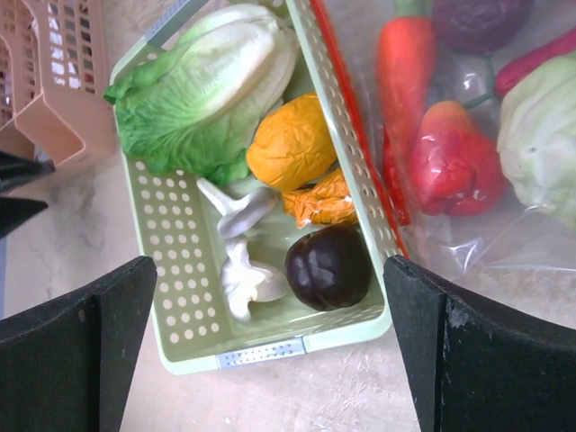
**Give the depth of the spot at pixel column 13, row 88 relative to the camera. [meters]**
0.497m.

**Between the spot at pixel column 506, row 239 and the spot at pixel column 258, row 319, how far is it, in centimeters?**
Close to 23.1cm.

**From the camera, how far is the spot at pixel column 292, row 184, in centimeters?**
It's 30.8cm away.

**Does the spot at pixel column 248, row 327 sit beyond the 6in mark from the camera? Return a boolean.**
True

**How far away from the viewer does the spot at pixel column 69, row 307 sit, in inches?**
It's about 3.5in away.

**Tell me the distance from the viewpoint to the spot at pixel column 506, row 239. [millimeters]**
200mm.

